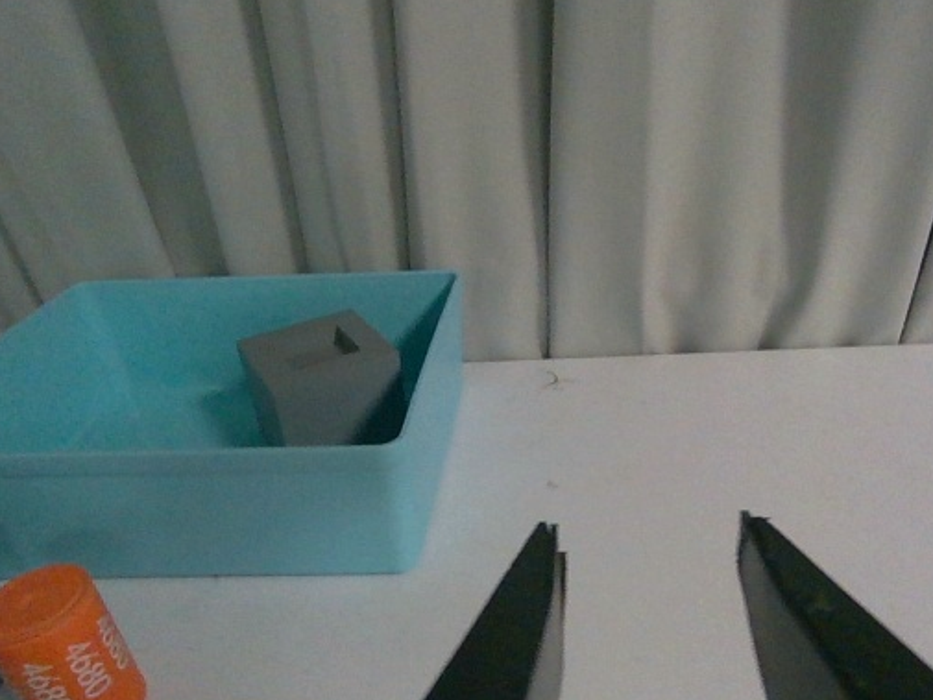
Operator: What lateral offset separates the orange cylinder at pixel <47, 630> from the gripper's fingertips, in centimeters? Answer in a sentence.
Robot: I need to move sideways to line up with the orange cylinder at pixel <47, 630>, and the move is 23.2 cm left.
Operator: the depth at the orange cylinder at pixel <47, 630>, in centimeters? Answer in a sentence.
Robot: The distance between the lens and the orange cylinder at pixel <47, 630> is 31.8 cm.
